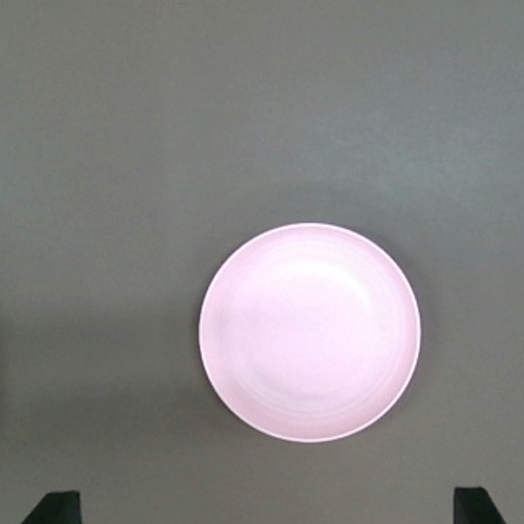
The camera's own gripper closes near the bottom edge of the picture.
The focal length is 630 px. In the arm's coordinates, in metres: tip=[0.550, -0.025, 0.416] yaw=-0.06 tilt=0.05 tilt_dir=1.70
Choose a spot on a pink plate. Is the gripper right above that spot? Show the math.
Pink plate: at (311, 326)
Going straight down, the gripper lands at: (298, 308)
Error right in the image ~ 0.011 m
Error up in the image ~ -0.016 m
Image right, in the arm's axes = (cos(yaw), sin(yaw)) = (cos(-0.06), sin(-0.06)) = (0.998, -0.060)
Image up, in the arm's axes = (-sin(yaw), cos(yaw)) = (0.060, 0.998)
Move = error right * image right + error up * image up = 0.011 * (0.998, -0.060) + (-0.016) * (0.060, 0.998) = (0.010, -0.017) m
Goal = tip + move = (0.550, -0.025) + (0.010, -0.017) = (0.560, -0.042) m
Length of the move = sqrt(0.010**2 + (-0.017)**2) = 0.01972 m
Lined up (within 0.02 m)? 0.01972 < 0.02, so yes
